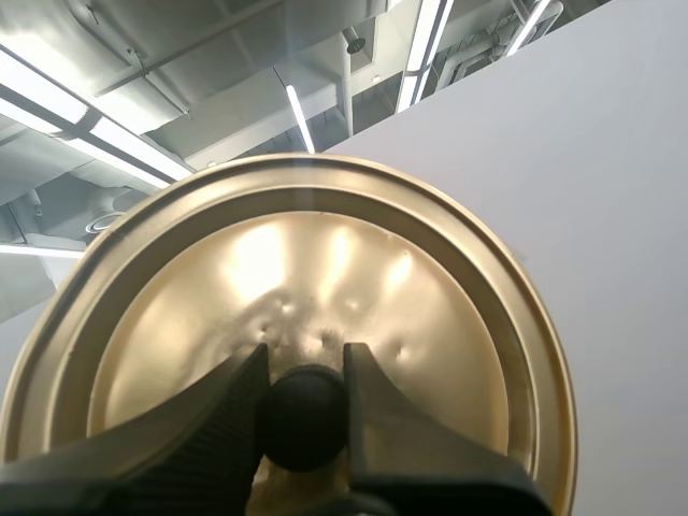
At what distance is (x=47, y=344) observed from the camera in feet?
0.413

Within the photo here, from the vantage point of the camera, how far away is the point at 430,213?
5.58 inches

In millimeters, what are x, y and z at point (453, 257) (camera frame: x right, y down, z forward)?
(34, 1, 141)

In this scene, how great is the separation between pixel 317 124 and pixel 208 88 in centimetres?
195.4

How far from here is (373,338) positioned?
0.140 meters

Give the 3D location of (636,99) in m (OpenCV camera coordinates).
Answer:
(0.259, -0.141, 0.375)

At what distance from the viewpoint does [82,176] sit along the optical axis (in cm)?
261.3

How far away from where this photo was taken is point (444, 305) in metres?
0.142

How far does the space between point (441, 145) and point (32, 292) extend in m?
4.286

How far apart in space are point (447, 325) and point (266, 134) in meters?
3.916

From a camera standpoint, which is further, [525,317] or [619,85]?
[619,85]

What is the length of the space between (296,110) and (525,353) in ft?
9.922

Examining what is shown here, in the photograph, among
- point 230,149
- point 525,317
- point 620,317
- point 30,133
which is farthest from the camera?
point 230,149

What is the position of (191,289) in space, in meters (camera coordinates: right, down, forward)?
(-0.054, 0.012, 0.141)

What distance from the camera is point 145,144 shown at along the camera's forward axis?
2.297 m

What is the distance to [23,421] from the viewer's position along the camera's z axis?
0.121 metres

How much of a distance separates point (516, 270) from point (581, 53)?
346 millimetres

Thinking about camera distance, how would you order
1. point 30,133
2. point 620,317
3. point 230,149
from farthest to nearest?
1. point 230,149
2. point 30,133
3. point 620,317

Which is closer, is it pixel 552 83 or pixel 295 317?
pixel 295 317

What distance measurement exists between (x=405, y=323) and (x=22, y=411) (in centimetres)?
11.9

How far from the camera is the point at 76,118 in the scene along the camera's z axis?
5.742 ft

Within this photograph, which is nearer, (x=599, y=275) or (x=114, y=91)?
(x=599, y=275)

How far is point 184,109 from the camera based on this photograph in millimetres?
2350
